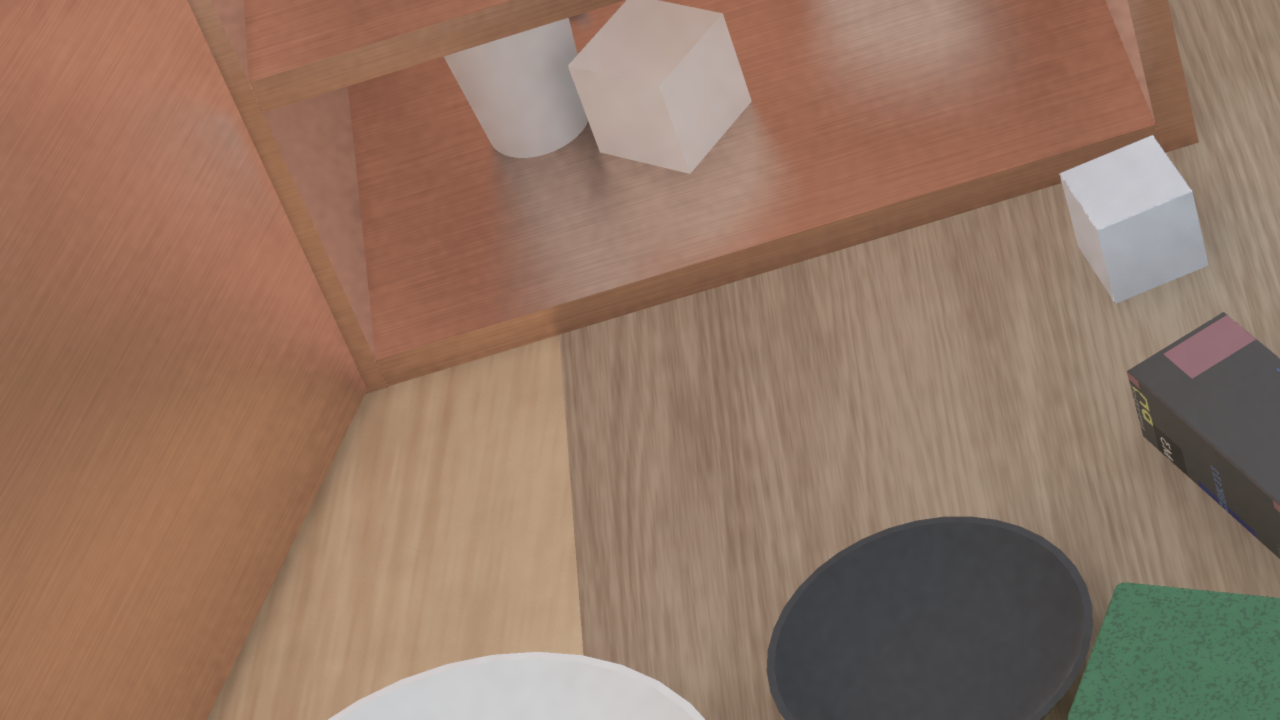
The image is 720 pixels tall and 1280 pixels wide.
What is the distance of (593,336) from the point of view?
4.674ft

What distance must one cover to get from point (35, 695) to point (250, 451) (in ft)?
0.563

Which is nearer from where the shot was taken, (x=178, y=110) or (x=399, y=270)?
(x=178, y=110)

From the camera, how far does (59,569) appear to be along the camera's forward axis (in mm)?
1222

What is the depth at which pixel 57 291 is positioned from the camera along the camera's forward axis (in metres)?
1.218

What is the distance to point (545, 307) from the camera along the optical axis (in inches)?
55.99

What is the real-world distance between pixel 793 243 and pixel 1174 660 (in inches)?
12.66

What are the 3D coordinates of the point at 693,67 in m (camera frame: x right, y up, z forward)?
(0.023, 0.125, 1.444)

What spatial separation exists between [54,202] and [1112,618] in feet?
1.329

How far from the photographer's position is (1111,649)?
3.836ft

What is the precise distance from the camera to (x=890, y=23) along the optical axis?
1497 mm

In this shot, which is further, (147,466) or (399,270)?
(399,270)

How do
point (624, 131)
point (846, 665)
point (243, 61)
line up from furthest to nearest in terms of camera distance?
point (624, 131)
point (243, 61)
point (846, 665)

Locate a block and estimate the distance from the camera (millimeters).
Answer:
(1134, 219), 1326 millimeters

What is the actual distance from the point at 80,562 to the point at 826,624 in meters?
0.275

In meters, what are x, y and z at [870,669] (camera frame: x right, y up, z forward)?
(0.085, -0.114, 1.240)

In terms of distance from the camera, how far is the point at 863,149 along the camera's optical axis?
1.439 meters

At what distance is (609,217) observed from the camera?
1454 mm
